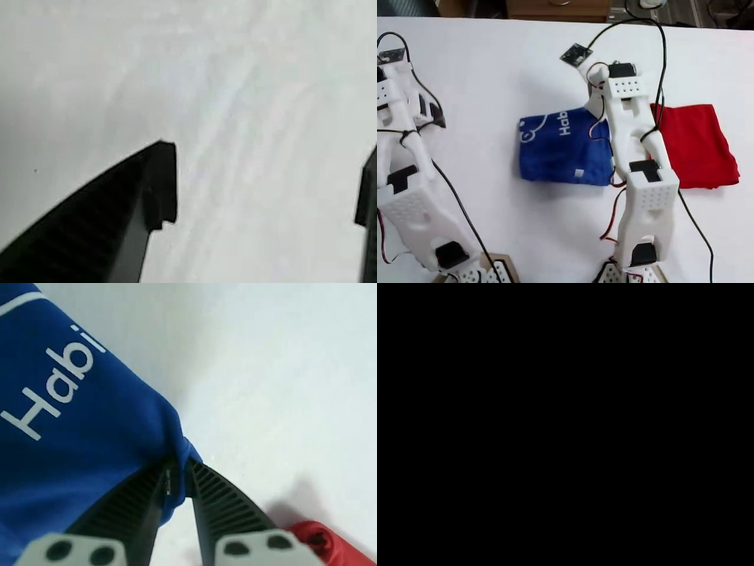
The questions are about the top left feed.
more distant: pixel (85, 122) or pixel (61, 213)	pixel (85, 122)
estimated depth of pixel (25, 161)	20.0 cm
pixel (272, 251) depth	21.5 cm
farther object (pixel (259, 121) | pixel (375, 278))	pixel (259, 121)
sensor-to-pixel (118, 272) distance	9.8 cm
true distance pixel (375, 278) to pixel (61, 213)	5.8 cm
